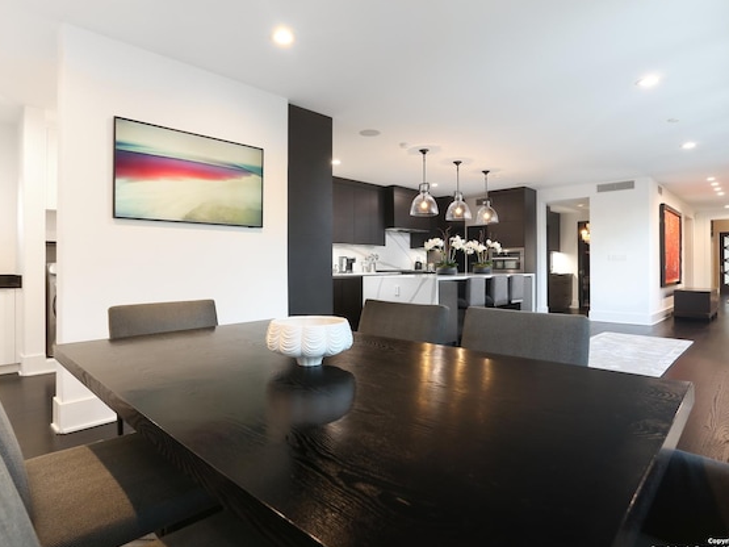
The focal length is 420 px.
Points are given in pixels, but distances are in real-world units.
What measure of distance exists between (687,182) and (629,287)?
2.23 m

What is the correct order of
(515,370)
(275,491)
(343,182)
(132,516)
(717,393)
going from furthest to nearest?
(343,182) > (717,393) > (515,370) > (132,516) > (275,491)

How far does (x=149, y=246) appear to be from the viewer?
278 centimetres

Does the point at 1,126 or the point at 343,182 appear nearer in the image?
the point at 1,126

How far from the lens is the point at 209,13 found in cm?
235

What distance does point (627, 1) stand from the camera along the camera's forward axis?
7.75ft

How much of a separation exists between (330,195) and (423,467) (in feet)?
11.5

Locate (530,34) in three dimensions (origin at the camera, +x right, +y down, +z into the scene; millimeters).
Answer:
(1030, -1493, 2672)

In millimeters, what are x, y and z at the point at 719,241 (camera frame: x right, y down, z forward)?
(11362, -1037, 14057)

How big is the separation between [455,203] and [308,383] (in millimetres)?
4696

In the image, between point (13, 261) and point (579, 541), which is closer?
point (579, 541)

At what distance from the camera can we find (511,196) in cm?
802

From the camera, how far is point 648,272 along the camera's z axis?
7.19 m

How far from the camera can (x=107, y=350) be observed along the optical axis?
1390 millimetres

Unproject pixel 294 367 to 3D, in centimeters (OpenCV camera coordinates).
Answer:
(-20, 27, 120)

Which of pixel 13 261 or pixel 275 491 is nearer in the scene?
pixel 275 491

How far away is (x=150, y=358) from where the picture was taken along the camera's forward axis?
1284 millimetres

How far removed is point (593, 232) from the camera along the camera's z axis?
7781mm

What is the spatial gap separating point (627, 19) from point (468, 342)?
2.26 meters

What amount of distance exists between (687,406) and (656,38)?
280cm

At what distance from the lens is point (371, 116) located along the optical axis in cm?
406

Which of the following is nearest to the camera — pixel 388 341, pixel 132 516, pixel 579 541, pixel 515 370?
pixel 579 541

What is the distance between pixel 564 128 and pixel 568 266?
6.62 metres
